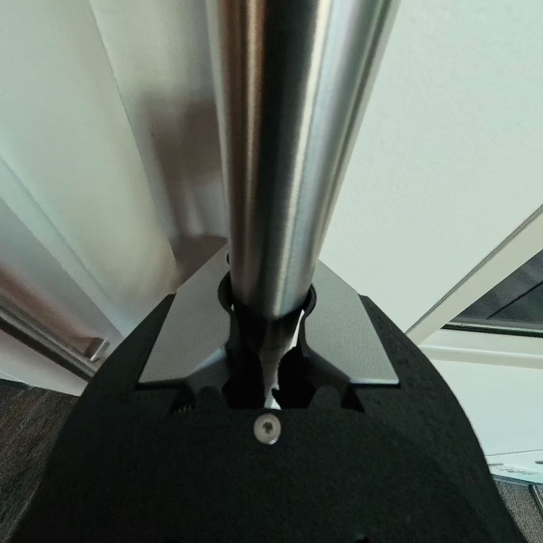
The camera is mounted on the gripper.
| camera-to-point (12, 393) distance | 1181 millimetres |
| point (354, 312) or point (345, 460) farther away | Point (354, 312) |
| point (90, 158) / point (354, 312) distance | 148 millimetres |
| more remote of point (200, 211) and point (296, 278) | Point (200, 211) |
| point (90, 158)/point (263, 325) closer to camera | Point (263, 325) |
